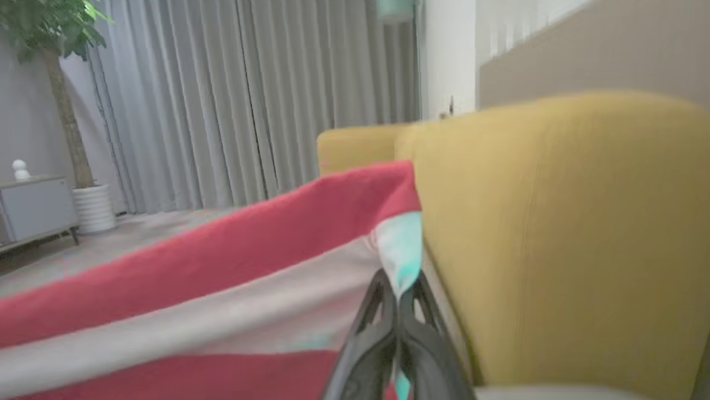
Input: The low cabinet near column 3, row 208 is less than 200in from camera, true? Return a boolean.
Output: True
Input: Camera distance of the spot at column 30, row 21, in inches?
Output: ~107.4in
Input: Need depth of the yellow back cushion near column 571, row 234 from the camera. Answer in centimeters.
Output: ~41.0cm
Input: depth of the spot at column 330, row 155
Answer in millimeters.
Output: ~2980mm
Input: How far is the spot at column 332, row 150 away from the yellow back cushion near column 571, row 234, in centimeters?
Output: ~263.0cm
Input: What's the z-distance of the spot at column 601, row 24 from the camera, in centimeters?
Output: ~72.5cm
